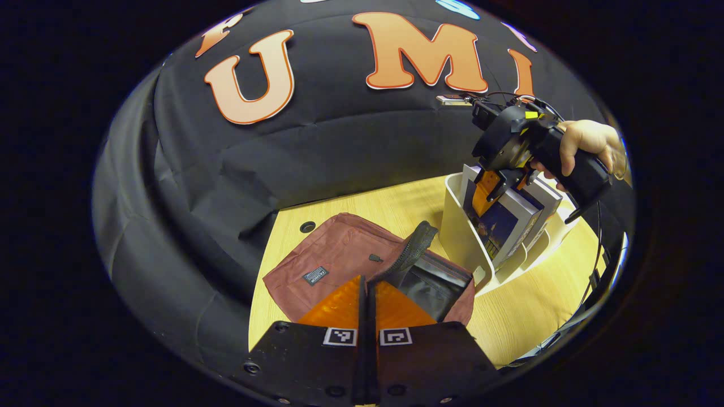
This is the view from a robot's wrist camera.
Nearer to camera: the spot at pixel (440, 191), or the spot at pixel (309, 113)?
Should be the spot at pixel (309, 113).
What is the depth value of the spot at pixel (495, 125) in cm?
13.1 centimeters or so.
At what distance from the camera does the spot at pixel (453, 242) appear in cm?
The spot at pixel (453, 242) sits about 37.0 centimeters away.
